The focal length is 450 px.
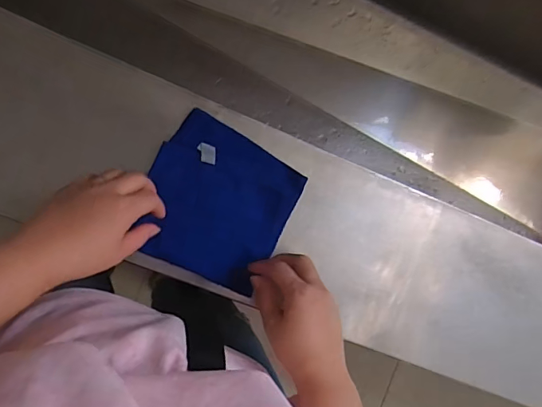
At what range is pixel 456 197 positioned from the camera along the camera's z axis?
0.769 meters

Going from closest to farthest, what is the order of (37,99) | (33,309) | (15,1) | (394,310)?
1. (33,309)
2. (37,99)
3. (394,310)
4. (15,1)

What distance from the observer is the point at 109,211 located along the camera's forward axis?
37.9 cm

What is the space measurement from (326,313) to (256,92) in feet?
1.339

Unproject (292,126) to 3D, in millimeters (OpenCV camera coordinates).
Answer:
(35, -123, 716)

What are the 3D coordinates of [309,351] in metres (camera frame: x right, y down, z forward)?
(0.035, 0.135, 0.408)

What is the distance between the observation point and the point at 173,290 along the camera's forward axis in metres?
0.597

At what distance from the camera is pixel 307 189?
1.695 ft

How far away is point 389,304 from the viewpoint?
1.750ft

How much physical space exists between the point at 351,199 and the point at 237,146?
146 millimetres

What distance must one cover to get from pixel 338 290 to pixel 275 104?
33.3 cm

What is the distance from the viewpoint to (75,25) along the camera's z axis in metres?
0.698

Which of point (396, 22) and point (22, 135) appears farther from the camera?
point (396, 22)

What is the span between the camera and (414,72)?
763 millimetres

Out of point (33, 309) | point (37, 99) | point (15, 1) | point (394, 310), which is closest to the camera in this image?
point (33, 309)

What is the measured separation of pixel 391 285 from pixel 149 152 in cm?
31.9

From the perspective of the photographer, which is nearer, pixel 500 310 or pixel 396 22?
pixel 500 310

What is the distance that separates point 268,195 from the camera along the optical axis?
19.52 inches

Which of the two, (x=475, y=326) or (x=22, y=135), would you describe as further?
(x=475, y=326)

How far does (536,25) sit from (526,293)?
136.0 cm

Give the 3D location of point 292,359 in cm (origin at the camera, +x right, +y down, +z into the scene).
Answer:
(1.9, 14.3, 41.0)

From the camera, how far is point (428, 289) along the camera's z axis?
1.809 ft

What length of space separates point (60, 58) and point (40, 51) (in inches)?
0.83
